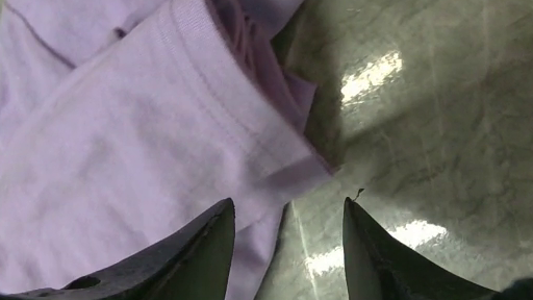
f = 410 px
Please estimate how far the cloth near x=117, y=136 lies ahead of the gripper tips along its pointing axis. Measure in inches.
0.7 inches forward.
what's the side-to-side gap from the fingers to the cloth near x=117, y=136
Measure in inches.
Maybe 2.4 inches left.
